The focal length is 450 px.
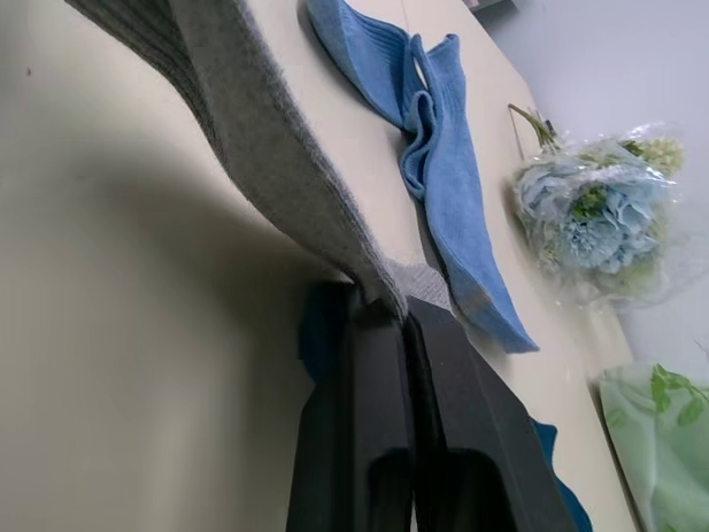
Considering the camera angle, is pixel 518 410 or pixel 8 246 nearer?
pixel 518 410

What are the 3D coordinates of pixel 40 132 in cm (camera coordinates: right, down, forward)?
(-7.5, -3.2, 10.6)

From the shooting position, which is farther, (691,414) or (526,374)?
(691,414)

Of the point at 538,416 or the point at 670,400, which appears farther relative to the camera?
the point at 670,400

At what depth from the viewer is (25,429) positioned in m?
0.083

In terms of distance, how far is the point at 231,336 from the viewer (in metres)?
0.123

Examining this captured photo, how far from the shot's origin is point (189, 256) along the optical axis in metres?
0.123

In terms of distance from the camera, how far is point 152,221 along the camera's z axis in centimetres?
11.9

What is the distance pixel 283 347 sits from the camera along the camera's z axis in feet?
0.442

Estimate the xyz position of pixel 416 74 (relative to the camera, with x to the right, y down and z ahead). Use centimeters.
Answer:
(3.9, -12.1, 28.0)

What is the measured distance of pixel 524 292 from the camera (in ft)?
1.081

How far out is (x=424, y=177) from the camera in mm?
251

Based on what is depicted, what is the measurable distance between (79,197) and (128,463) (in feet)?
0.205

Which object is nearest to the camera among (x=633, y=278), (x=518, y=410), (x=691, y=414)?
(x=518, y=410)

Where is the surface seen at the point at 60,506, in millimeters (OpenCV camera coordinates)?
(-54, 44, 82)

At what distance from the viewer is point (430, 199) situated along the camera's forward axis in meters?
0.243

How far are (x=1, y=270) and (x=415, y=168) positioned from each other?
0.675ft

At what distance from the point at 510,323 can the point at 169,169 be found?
17.7 centimetres

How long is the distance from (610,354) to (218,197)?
1.469ft

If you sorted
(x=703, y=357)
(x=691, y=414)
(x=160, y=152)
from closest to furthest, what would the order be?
(x=160, y=152) → (x=691, y=414) → (x=703, y=357)

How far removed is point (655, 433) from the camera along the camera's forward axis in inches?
12.79

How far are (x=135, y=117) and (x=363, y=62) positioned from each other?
15.6cm

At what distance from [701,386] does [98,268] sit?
0.411 metres
